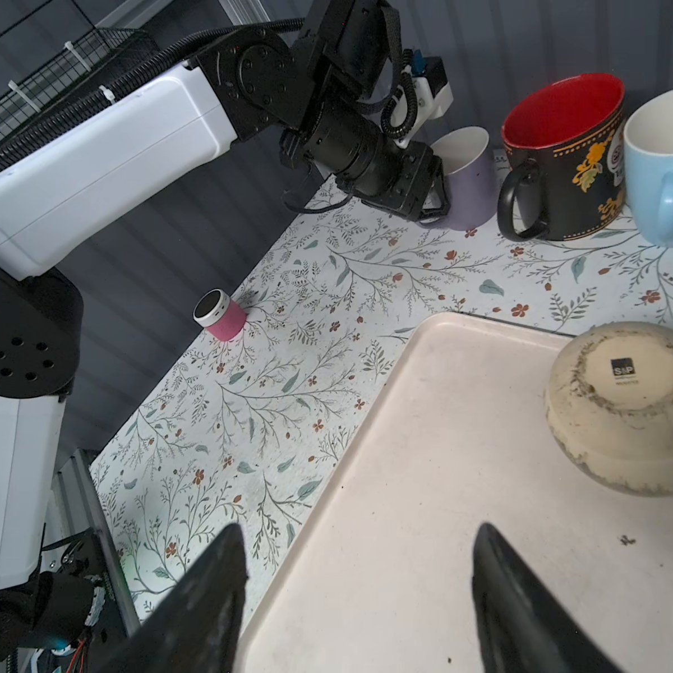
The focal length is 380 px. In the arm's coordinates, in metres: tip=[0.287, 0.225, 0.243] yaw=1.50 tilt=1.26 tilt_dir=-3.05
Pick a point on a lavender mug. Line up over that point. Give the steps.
Lavender mug: pixel (468, 175)
Where the gripper would land: (522, 649)
Offset right in the picture ≈ 0.062 m, after correcting for the viewing angle (in raw pixels, the point is left of the landing spot)
Offset up in the picture ≈ 0.382 m
Picture right, in the arm's axes = (cos(yaw), sin(yaw)) = (cos(1.50), sin(1.50)) = (0.071, 0.997)
Picture up, in the arm's axes = (-sin(yaw), cos(yaw)) = (-0.997, 0.071)
Move = offset right × picture right + offset up × picture up = 0.062 × (0.071, 0.997) + 0.382 × (-0.997, 0.071) = (-0.376, 0.089) m
New position = tip + move = (0.287, 0.225) + (-0.376, 0.089) = (-0.089, 0.314) m
Length of the move = √((-0.376)² + 0.089²) = 0.386 m
Lined up before moving (within 0.02 m)? 0.386 ≥ 0.02, so no
